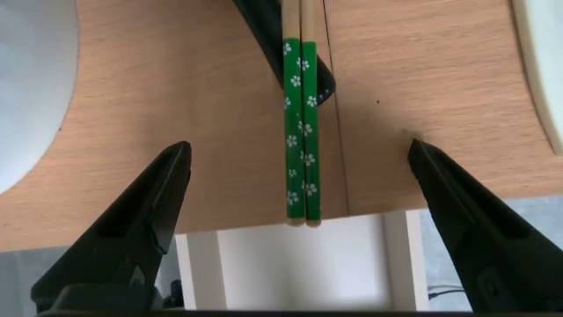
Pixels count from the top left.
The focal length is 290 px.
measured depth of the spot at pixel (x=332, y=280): 22.0 inches
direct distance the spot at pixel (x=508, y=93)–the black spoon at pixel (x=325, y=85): 4.0 inches
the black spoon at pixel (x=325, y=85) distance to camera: 5.7 inches
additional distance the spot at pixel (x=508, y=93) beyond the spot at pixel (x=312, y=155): 1.0 inches
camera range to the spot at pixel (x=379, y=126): 6.2 inches
